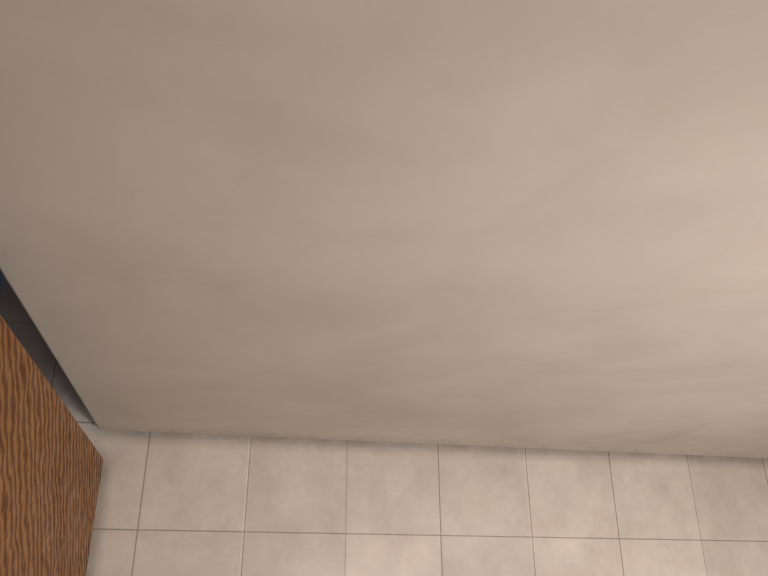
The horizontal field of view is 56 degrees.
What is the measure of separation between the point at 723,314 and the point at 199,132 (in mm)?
1004

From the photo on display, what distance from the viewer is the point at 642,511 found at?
7.950 feet

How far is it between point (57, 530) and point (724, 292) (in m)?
1.452

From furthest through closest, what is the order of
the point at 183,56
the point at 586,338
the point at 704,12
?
the point at 586,338
the point at 183,56
the point at 704,12

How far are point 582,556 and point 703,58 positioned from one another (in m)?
1.956

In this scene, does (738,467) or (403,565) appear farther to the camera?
(738,467)

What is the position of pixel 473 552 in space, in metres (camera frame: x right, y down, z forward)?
(0.277, 0.818, 2.254)

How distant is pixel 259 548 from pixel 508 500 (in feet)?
2.615

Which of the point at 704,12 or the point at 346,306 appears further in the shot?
the point at 346,306

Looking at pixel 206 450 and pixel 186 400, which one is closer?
pixel 186 400

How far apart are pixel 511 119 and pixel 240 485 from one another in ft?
5.529

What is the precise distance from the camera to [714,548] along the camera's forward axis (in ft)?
7.952

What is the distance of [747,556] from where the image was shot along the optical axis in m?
2.437

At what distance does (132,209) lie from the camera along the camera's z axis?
3.240 ft

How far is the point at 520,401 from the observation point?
1.888 meters

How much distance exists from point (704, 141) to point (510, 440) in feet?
5.263

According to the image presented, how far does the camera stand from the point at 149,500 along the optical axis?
2.120m

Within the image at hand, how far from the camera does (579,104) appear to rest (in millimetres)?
786

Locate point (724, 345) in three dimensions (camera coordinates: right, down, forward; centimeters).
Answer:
(69.9, 11.8, 149.6)

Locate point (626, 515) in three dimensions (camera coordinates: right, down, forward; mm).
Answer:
(800, 751, 2406)

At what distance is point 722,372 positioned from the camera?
1.665m

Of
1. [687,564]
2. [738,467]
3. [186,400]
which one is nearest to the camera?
[186,400]

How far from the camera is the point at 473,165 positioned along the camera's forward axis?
2.929 feet
